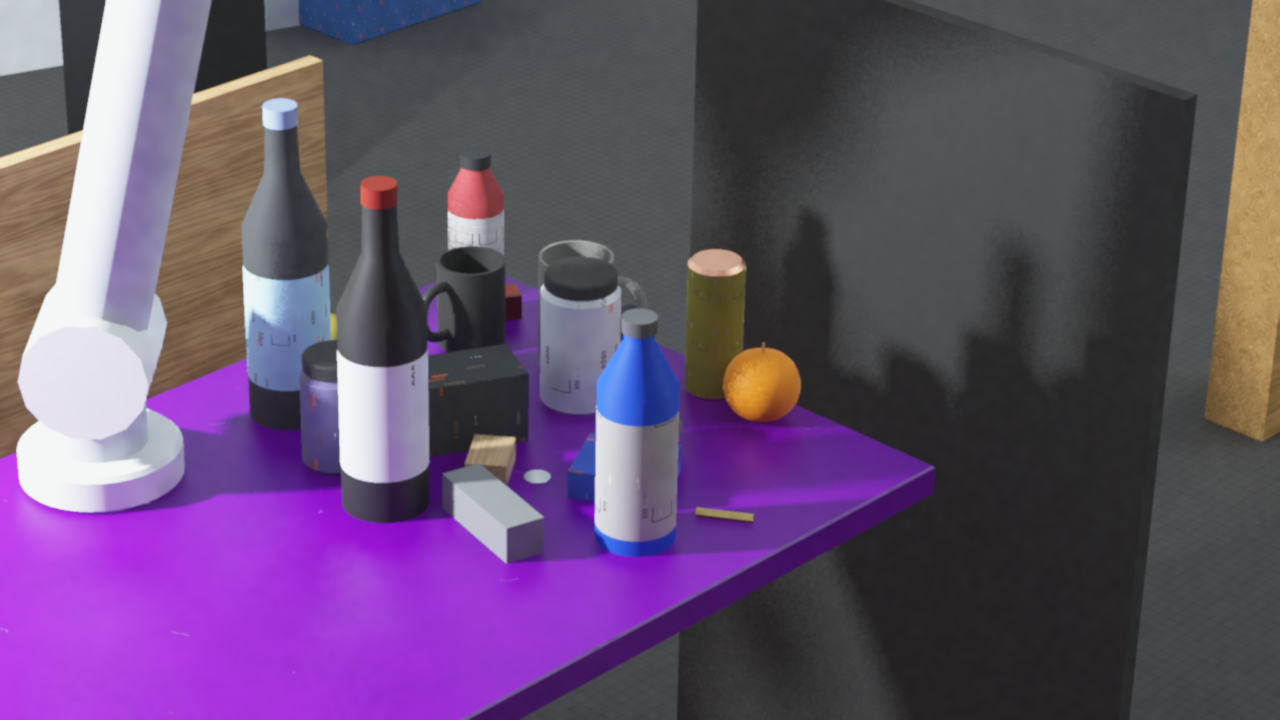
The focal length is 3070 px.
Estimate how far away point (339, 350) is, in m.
2.579
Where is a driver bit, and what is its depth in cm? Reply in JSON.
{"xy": [724, 515], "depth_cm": 264.1}
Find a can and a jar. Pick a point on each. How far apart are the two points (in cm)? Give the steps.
Can: at (713, 320), depth ~ 279.7 cm
Jar: at (577, 332), depth ~ 276.1 cm
Gap across the image ~ 12.4 cm
Depth gap = 279.7 - 276.1 = 3.6 cm
Distance = sqrt(gap across the image**2 + depth gap**2) = sqrt(12.4**2 + 3.6**2) = 12.9 cm
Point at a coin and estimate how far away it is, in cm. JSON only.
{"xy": [537, 477], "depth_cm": 270.0}
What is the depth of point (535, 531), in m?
2.576
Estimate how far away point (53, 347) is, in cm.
257.1
